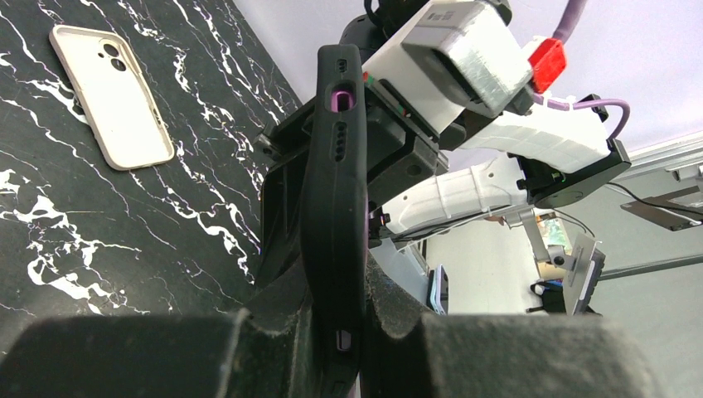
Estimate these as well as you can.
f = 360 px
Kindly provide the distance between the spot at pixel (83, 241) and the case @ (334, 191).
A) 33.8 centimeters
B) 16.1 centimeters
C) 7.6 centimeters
A
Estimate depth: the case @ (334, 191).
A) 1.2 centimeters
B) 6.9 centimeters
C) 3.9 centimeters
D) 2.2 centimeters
B
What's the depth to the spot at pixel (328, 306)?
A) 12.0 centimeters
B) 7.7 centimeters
B
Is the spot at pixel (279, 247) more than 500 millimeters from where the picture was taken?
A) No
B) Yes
A
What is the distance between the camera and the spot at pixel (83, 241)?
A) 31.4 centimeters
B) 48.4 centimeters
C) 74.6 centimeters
A
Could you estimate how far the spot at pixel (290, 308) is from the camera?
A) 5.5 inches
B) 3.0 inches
B
